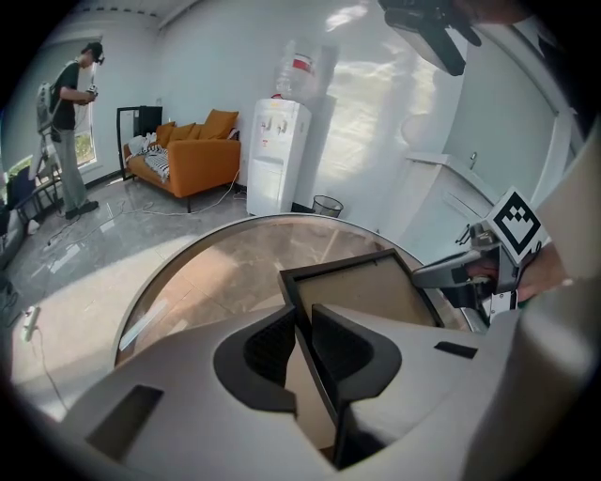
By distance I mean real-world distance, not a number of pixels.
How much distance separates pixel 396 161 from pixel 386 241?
90.4 centimetres

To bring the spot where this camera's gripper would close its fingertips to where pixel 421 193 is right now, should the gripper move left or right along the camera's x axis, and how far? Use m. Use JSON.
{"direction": "right", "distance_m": 0.603}

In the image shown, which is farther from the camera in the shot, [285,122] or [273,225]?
[285,122]

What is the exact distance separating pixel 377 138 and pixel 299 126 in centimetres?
57.8

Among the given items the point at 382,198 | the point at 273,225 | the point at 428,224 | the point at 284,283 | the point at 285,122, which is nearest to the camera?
the point at 284,283

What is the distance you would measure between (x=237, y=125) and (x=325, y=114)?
0.856 meters

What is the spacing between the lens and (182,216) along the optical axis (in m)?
0.974

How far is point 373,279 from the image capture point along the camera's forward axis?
14.7cm

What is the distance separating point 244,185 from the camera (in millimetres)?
1441

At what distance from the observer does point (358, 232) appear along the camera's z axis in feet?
1.313

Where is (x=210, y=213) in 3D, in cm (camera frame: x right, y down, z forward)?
(-75.7, -18.6, 109.0)

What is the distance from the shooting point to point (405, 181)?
0.813m

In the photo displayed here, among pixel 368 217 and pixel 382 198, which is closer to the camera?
pixel 382 198

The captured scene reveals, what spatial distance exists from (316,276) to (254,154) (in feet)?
3.429

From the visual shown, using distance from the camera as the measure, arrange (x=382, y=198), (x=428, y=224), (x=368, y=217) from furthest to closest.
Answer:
(x=368, y=217), (x=382, y=198), (x=428, y=224)

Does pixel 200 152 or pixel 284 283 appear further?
pixel 200 152

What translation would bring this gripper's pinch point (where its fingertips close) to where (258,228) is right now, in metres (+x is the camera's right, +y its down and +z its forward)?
(-0.099, -0.068, 0.198)

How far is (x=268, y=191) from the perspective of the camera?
39.79 inches

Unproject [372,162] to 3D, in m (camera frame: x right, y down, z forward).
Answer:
(0.554, -0.551, 0.940)

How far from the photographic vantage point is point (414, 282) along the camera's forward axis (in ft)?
0.492

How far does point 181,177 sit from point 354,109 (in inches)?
53.48

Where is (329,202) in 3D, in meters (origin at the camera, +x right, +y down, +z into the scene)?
(0.256, -0.285, 1.189)

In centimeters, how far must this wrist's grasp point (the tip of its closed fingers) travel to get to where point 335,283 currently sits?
3.6

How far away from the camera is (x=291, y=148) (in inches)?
32.62

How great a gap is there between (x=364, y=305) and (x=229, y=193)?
1.652m

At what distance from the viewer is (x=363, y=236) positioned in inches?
15.53
